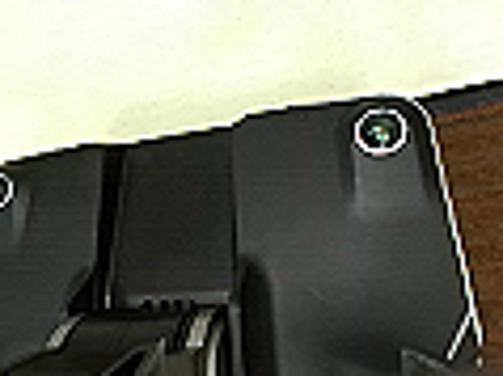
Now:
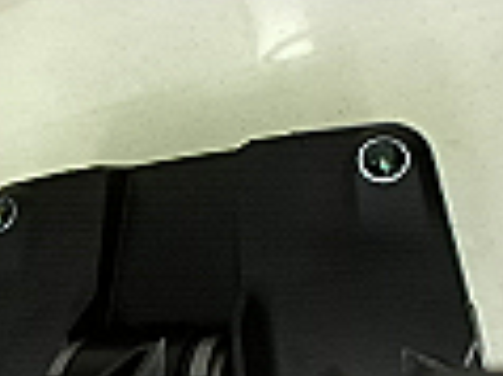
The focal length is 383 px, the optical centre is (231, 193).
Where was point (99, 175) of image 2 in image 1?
[93, 153]
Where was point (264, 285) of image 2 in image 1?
[260, 257]
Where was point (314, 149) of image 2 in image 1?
[312, 123]
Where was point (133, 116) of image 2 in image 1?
[129, 95]
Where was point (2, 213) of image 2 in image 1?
out of view
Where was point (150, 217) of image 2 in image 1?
[147, 193]
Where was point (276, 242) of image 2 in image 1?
[273, 216]
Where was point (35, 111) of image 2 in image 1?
[31, 92]
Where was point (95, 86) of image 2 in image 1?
[90, 65]
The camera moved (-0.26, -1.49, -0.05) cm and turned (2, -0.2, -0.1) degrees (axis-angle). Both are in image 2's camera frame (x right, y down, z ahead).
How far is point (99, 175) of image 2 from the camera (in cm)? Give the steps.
Match in image 1: (93, 153)
Lens distortion: small
Corrected for the turn = (93, 153) rotated by (-2, 0.2, 0.1) degrees = (95, 166)
Disparity in y = 166 - 175 = -9 px, too small to triangulate
Estimated depth ~ 54.7 cm
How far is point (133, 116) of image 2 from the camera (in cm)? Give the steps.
Match in image 1: (129, 95)
Lens distortion: small
Corrected for the turn = (129, 95) rotated by (-2, 0.2, 0.1) degrees = (131, 109)
Disparity in y = 109 - 116 = -7 px, too small to triangulate
Estimated depth ~ 88.9 cm
